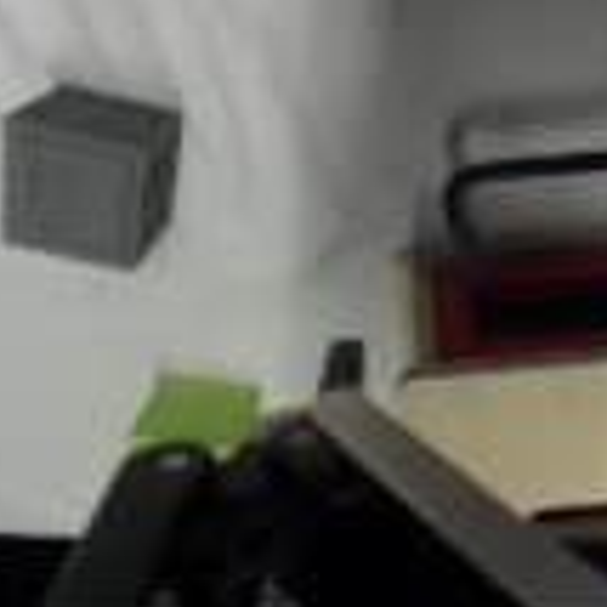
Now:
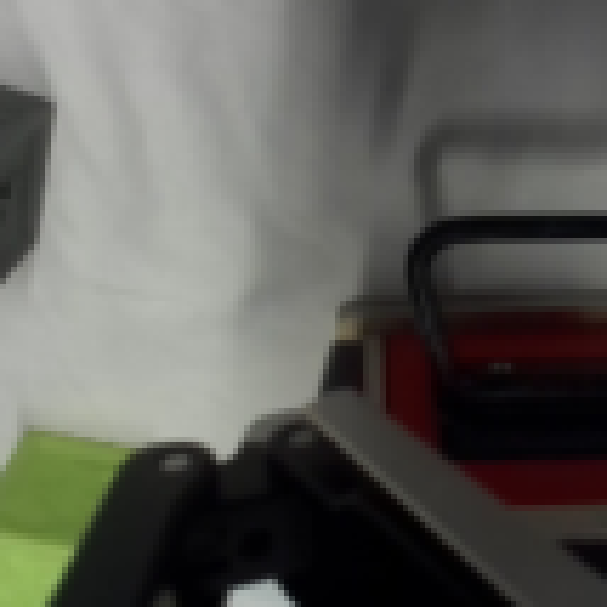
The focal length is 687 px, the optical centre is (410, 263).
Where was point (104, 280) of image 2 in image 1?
[219, 246]
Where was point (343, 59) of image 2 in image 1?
[386, 63]
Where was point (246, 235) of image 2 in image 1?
[322, 202]
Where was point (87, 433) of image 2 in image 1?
[207, 374]
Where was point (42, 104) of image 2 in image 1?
[175, 115]
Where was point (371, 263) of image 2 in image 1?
[417, 218]
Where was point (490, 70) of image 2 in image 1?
[493, 62]
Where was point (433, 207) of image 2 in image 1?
[460, 169]
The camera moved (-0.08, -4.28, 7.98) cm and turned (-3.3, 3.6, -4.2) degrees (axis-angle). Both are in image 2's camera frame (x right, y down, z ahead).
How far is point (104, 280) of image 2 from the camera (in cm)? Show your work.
In image 1: (219, 246)
Lens distortion: small
Without the rotation = (219, 246) rotated by (3.3, -3.6, 4.2) degrees = (174, 190)
Shift in y = 190 - 280 = -90 px
Pixels from centre = 190 - 263 = -73 px
Depth = (focal length * move down - pixels from centre * move ahead) / shift = (687 * (-4.28) - (-73) * 7.98) / (-90) = (-2940.36 - (-582.54)) / (-90) = -2357.82 / (-90) = 26.2 cm
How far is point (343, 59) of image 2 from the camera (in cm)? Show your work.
In image 1: (386, 63)
Lens distortion: small
Without the rotation = (386, 63) rotated by (3.3, -3.6, 4.2) degrees = (358, 16)
Shift in y = 16 - 59 = -43 px
Pixels from centre = 16 - 263 = -247 px
Depth = (focal length * move down - pixels from centre * move ahead) / shift = (687 * (-4.28) - (-247) * 7.98) / (-43) = (-2940.36 - (-1971.06)) / (-43) = -969.3 / (-43) = 22.5 cm
